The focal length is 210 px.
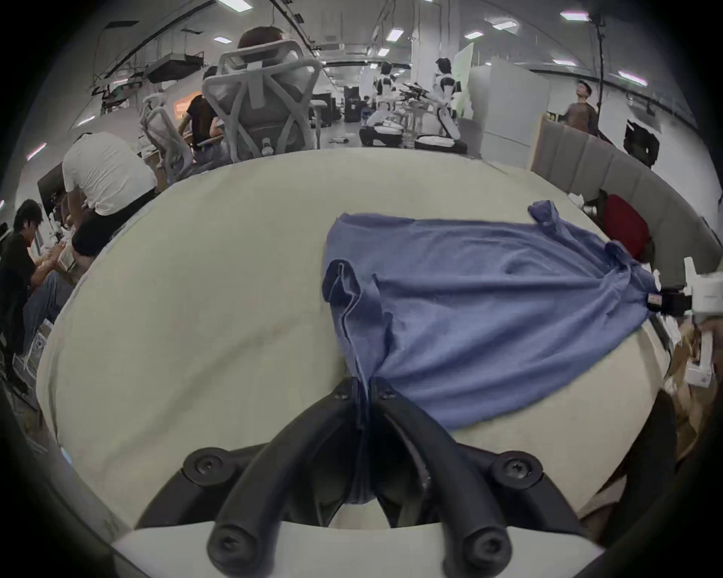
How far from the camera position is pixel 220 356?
16.4 cm

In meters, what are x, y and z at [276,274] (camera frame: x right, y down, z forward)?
(-0.101, -0.018, 0.240)

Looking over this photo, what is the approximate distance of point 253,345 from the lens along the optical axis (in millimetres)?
175

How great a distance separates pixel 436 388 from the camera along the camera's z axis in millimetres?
141

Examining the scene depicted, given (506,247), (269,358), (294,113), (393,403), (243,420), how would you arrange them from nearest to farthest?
(393,403), (243,420), (269,358), (506,247), (294,113)

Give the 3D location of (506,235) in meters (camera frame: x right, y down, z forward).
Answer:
(0.231, -0.087, 0.287)

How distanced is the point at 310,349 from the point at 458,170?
709mm

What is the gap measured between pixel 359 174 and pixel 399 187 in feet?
0.450

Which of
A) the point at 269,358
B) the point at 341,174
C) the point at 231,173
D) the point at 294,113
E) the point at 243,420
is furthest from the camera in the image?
the point at 294,113

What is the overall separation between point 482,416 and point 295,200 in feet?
1.458

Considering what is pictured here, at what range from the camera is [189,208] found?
1.426 feet

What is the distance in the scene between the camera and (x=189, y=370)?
15.0cm

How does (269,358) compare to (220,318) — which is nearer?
(269,358)

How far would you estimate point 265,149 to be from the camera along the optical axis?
0.806 metres

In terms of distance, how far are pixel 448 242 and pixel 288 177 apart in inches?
18.50

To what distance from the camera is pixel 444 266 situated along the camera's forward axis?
0.228 meters

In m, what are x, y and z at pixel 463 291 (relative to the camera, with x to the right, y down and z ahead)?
(0.102, 0.002, 0.200)

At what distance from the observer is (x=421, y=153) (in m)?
0.756

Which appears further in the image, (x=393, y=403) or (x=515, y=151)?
(x=515, y=151)

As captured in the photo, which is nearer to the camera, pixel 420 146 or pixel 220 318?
pixel 220 318

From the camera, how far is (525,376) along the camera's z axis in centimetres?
14.2

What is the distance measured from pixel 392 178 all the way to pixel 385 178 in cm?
1.6

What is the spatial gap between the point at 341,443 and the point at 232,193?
1.970 ft
